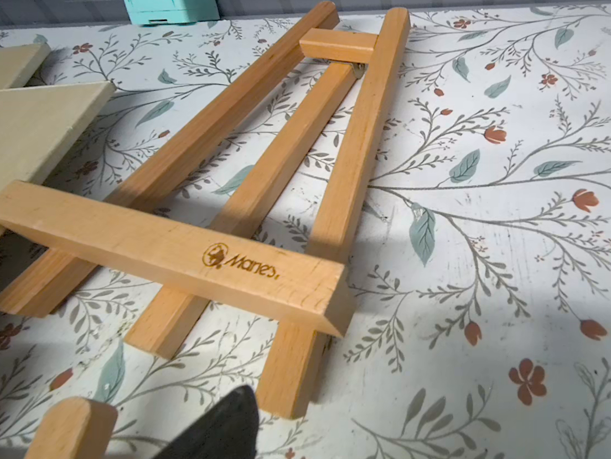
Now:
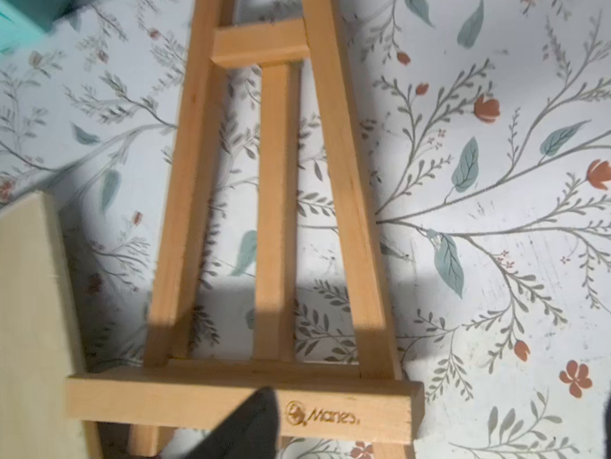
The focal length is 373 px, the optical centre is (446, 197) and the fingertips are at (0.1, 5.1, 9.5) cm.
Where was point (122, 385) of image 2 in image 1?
[64, 195]
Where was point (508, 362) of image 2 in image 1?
[455, 341]
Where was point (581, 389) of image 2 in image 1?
[532, 395]
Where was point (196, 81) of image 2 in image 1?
[279, 49]
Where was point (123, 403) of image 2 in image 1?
[50, 210]
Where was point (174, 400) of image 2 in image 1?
[105, 219]
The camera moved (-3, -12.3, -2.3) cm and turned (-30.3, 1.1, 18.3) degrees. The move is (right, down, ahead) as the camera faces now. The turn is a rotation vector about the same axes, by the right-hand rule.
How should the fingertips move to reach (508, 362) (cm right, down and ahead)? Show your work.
Match in image 1: (455, 341)
Lens distortion: small
Without the rotation = (455, 341) rotated by (30.3, -1.1, -18.3) degrees = (459, 131)
Parallax in y = 131 - 362 = -231 px
Pixels from centre = 131 - 197 = -66 px
Depth = (focal length * move down - pixels from centre * move ahead) / parallax = (373 * (-12.3) - (-66) * (-2.3)) / (-231) = (-4587.9 - 151.8) / (-231) = -4739.7 / (-231) = 20.5 cm
Right of the camera ≈ 3.4 cm
Down from the camera ≈ 8.5 cm
From the fingertips = (right, down, depth) - fingertips = (3.4, 8.5, 20.5) - (0.1, 5.1, 9.5) = (3.3, 3.4, 11.0) cm
Would the fingertips close on that exact spot? no
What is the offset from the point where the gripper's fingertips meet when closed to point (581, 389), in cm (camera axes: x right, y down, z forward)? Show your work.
Match in image 1: (532, 395)
Lens distortion: small
Without the rotation = (532, 395) rotated by (30.3, -1.1, -18.3) degrees = (538, 153)
Parallax in y = 153 - 389 = -236 px
Pixels from centre = 153 - 197 = -44 px
Depth = (focal length * move down - pixels from centre * move ahead) / parallax = (373 * (-12.3) - (-44) * (-2.3)) / (-236) = (-4587.9 - 101.2) / (-236) = -4689.1 / (-236) = 19.9 cm
Right of the camera ≈ 7.2 cm
Down from the camera ≈ 9.6 cm
From the fingertips = (right, down, depth) - fingertips = (7.2, 9.6, 19.9) - (0.1, 5.1, 9.5) = (7.1, 4.5, 10.4) cm
Would the fingertips close on that exact spot? no
